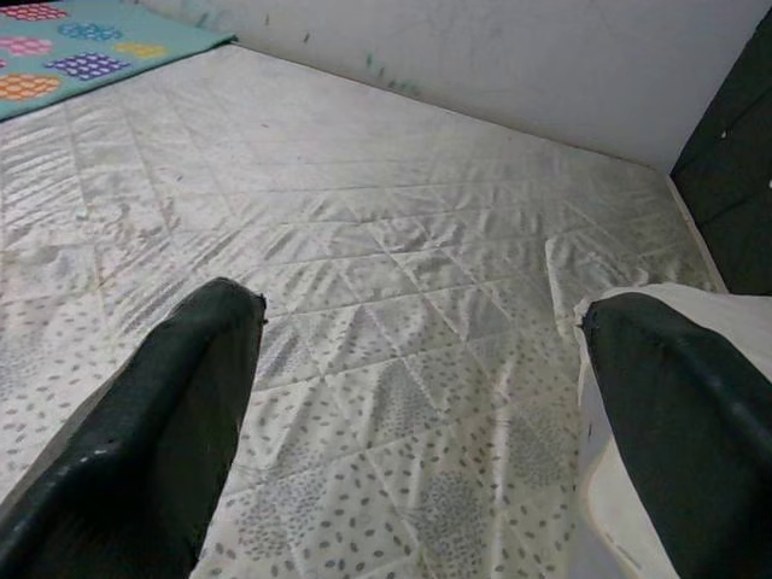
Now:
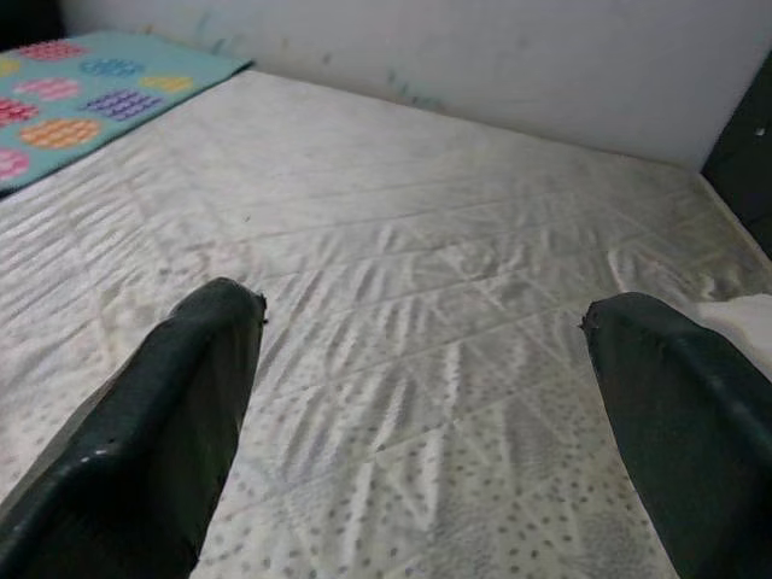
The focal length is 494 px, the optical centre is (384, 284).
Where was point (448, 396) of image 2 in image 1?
[326, 353]
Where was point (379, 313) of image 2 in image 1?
[284, 272]
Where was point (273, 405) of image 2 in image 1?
hidden
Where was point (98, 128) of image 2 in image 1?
[58, 85]
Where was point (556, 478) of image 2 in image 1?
[413, 437]
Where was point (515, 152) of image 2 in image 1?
[480, 140]
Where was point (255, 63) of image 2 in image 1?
[237, 38]
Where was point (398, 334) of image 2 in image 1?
[296, 293]
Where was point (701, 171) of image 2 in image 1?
[670, 173]
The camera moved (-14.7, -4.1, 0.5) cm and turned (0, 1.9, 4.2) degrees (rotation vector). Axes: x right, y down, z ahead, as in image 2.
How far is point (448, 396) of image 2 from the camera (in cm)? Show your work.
Match in image 1: (326, 353)
Lens distortion: small
With the camera's turn undone = (326, 353) rotated by (0, -1.9, -4.2) degrees = (315, 358)
Parallax in x = 315 - 448 = -133 px
Pixels from centre = 315 - 384 = -69 px
Depth = (focal length × move right - pixels from centre × move ahead) / parallax = (494 × (-14.7) - (-69) × 0.5) / (-133) = (-7261.8 - (-34.5)) / (-133) = -7227.3 / (-133) = 54.3 cm
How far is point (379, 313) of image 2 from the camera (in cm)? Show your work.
Match in image 1: (284, 272)
Lens distortion: small
With the camera's turn undone = (284, 272) rotated by (0, -1.9, -4.2) degrees = (266, 280)
Parallax in x = 266 - 379 = -113 px
Pixels from centre = 266 - 384 = -118 px
Depth = (focal length × move right - pixels from centre × move ahead) / parallax = (494 × (-14.7) - (-118) × 0.5) / (-113) = (-7261.8 - (-59)) / (-113) = -7202.8 / (-113) = 63.7 cm
